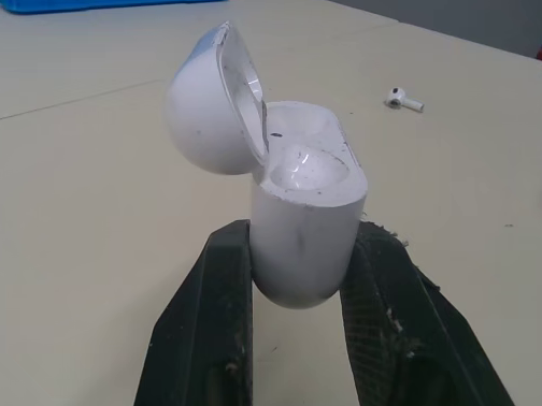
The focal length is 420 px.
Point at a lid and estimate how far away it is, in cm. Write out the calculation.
Position in the image: (215, 106)
Edge pixels: (194, 48), (238, 173)
Span in pixels = sqrt((238 - 194)^2 + (173 - 48)^2) = 133 px
Actual span: about 2.3 cm
Depth = focal length * actual span / span in pixels = 420 * 2.3 / 133 = 7.3 cm
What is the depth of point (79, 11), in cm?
46.6
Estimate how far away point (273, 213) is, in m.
0.07
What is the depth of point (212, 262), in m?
0.07
